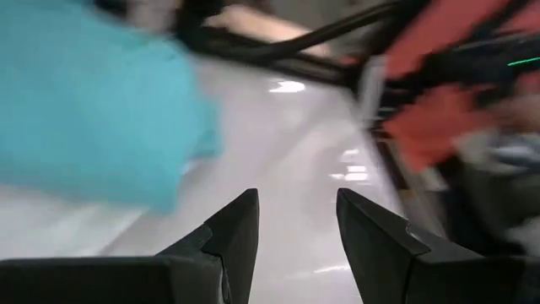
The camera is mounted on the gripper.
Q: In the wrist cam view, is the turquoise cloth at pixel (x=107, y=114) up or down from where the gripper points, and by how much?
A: Jog 5 millimeters up.
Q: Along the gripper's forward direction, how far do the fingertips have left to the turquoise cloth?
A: Close to 153 millimeters.
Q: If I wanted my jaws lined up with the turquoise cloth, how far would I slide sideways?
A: Probably 164 millimeters left.
